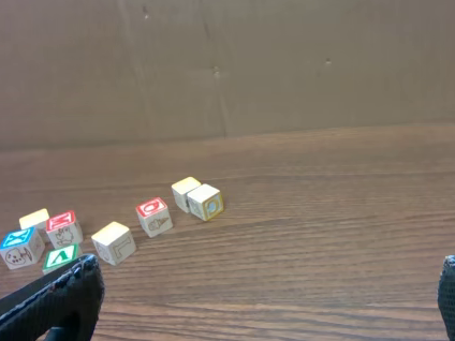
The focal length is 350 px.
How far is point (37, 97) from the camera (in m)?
0.68
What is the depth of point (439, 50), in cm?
54.7
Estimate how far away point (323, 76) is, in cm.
58.7
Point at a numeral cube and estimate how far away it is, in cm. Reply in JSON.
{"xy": [205, 202], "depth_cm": 41.2}
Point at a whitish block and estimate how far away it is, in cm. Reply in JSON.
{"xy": [21, 248], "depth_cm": 37.7}
